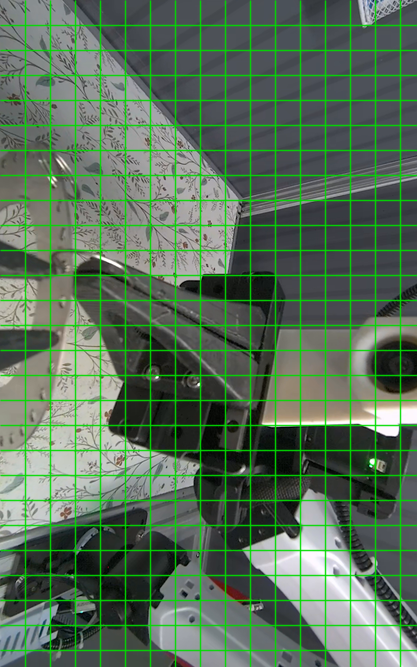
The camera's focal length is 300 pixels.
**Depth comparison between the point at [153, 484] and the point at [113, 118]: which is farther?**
Probably the point at [153, 484].

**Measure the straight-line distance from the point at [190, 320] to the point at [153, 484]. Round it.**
Somewhere around 0.53 meters.

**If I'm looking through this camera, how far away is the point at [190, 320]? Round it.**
That's 0.12 meters.

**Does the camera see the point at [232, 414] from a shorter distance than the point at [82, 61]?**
yes

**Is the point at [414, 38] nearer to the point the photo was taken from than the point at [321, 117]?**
yes

